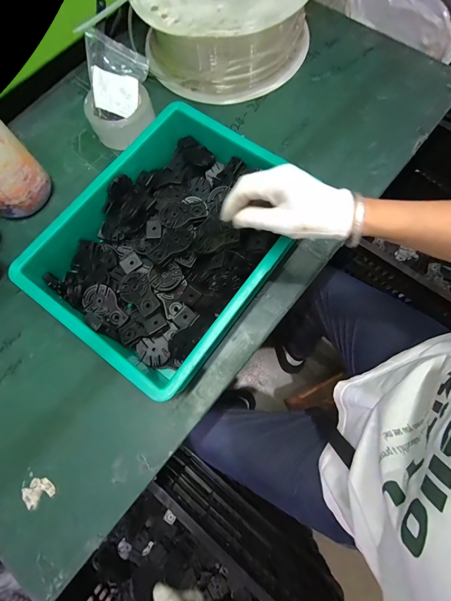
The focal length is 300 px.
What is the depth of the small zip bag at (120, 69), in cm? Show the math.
Opposite edges: (96, 29), (105, 119)
Actual size ~ 15.0 cm
Apparent size = sqrt((105 - 96)**2 + (119 - 29)**2) = 90 px
Depth = focal length * actual size / apparent size = 300 * 15.0 / 90 = 50.0 cm
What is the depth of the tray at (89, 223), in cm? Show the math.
Opposite edges: (262, 147), (90, 349)
Actual size ~ 38.1 cm
Apparent size = sqrt((262 - 90)**2 + (349 - 147)**2) = 265 px
Depth = focal length * actual size / apparent size = 300 * 38.1 / 265 = 43.1 cm
